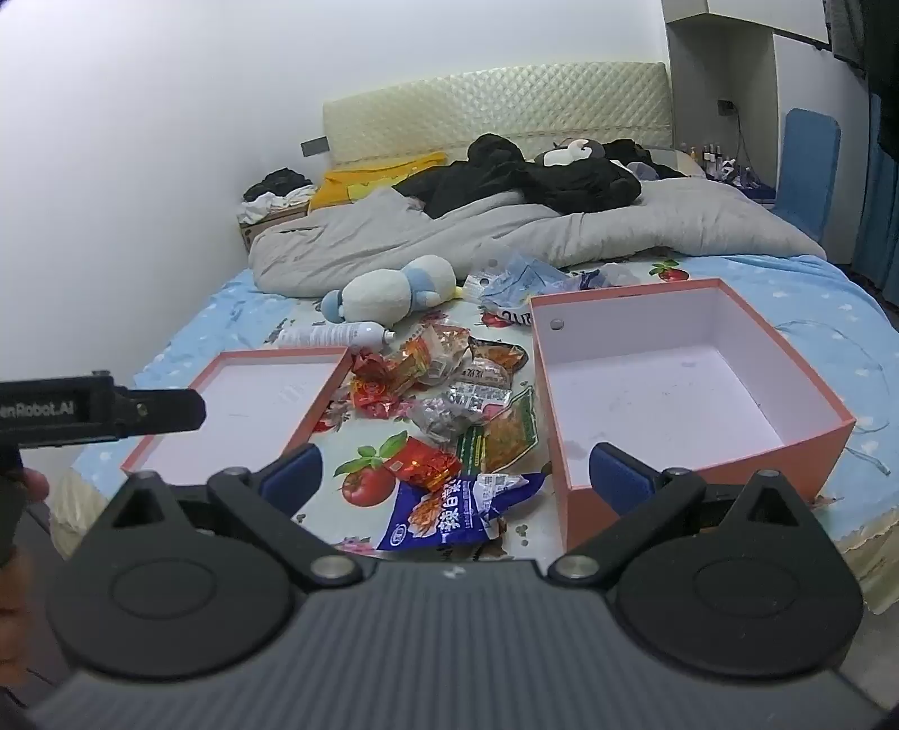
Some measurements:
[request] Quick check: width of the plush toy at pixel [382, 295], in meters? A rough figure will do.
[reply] 0.10
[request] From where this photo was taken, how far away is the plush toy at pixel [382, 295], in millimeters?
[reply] 726
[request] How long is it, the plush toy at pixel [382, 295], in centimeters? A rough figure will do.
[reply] 26
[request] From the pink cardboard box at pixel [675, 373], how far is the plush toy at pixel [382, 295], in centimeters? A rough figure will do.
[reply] 50
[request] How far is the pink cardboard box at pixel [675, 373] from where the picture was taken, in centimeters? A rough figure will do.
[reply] 55
